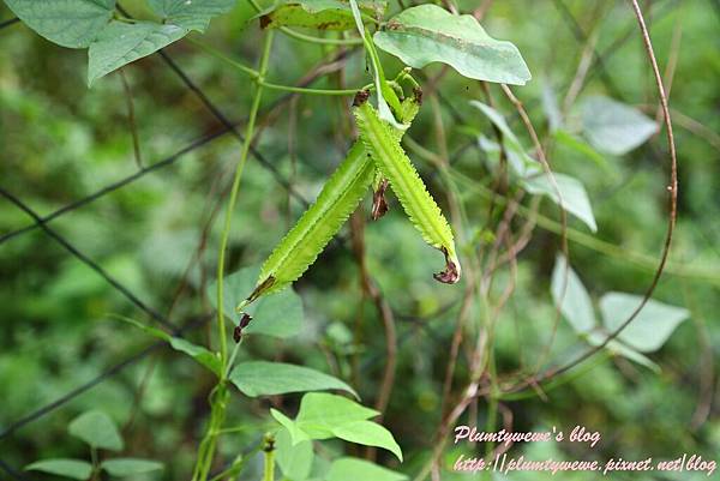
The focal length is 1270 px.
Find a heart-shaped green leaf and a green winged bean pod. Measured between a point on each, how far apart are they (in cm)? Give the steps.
Heart-shaped green leaf: at (127, 44), depth ≈ 67.1 cm
Green winged bean pod: at (324, 214), depth ≈ 66.1 cm
Gap across the image ≈ 13.8 cm
Depth gap = 67.1 − 66.1 = 1.0 cm
Distance = √(gap across the image² + depth gap²) = √(13.8² + 1.0²) = 13.8 cm
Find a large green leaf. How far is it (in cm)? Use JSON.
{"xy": [282, 379], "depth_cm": 76.6}
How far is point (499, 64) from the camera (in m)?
0.670
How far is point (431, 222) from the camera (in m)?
0.649
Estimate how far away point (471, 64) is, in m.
0.672
